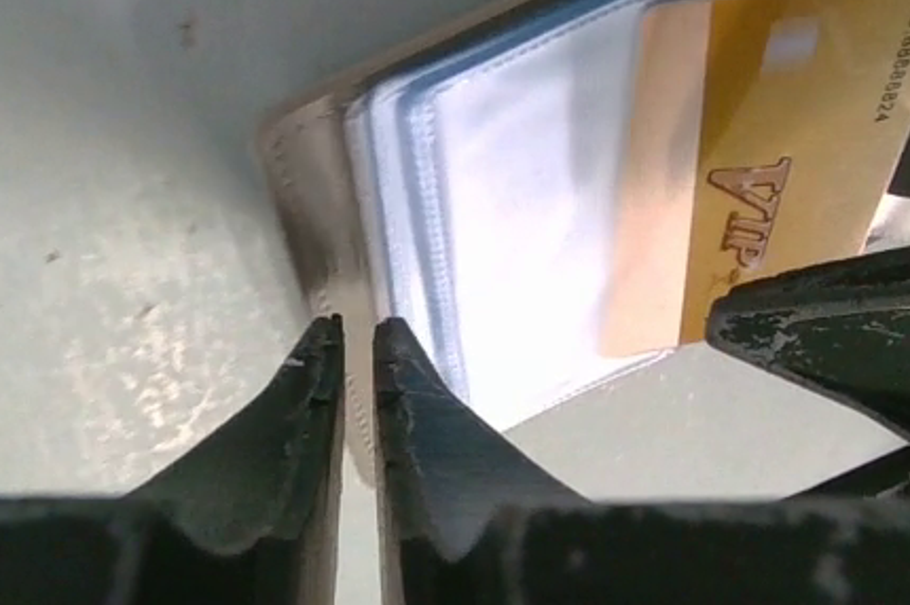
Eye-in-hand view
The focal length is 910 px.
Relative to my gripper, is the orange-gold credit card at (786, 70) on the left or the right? Right.
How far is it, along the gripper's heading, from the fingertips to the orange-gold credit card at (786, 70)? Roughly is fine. 3 cm.
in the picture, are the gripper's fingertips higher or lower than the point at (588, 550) Higher.
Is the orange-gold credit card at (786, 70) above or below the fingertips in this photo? Above.
